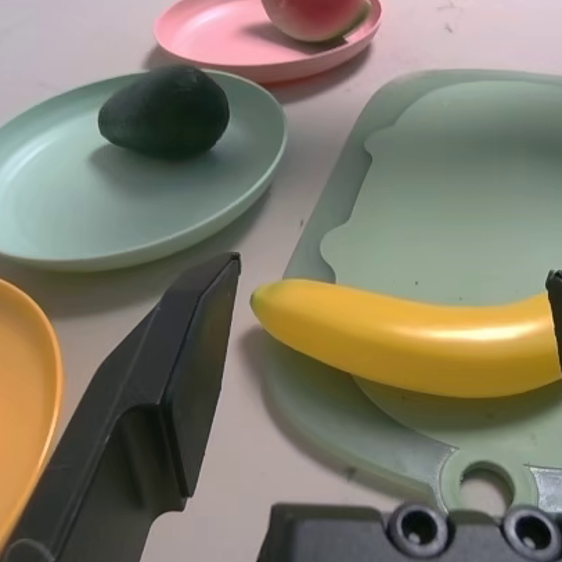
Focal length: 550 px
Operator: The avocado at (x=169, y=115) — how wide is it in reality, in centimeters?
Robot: The avocado at (x=169, y=115): about 5.3 centimeters.
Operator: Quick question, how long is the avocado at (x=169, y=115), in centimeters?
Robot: I'd put the avocado at (x=169, y=115) at 7.9 centimeters.
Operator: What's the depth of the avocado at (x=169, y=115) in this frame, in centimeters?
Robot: About 32.1 centimeters.
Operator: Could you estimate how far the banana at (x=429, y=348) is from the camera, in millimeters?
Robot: Approximately 199 millimeters.
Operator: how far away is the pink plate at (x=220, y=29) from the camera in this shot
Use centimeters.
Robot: About 47.9 centimeters from the camera.
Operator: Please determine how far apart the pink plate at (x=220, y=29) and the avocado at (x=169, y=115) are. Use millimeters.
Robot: My estimate is 196 millimeters.
